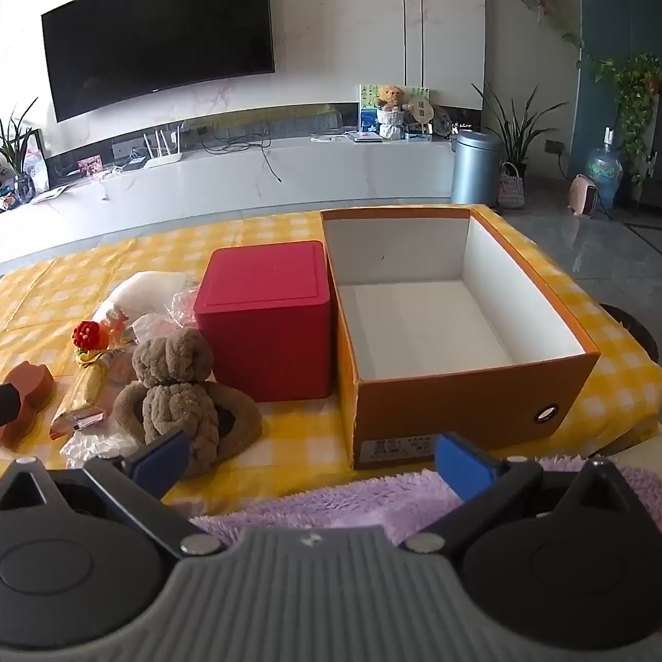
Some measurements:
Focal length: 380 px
- Could you estimate how far the open orange cardboard box located at (473,403) is from the camera?
- It's roughly 26.5 centimeters from the lens.
- I'm trying to tell which is farther from the camera, the brown knotted plush toy located at (183,392) or the brown sponge located at (27,397).
- I'd go with the brown sponge.
- Tell me the width of the closed red box located at (269,321) in the real world.
- 11.3 centimeters wide.
- Which is nearer to us in this shot, the closed red box located at (269,321) or the purple fluffy cloth located at (346,504)?
- The purple fluffy cloth is the nearer one.
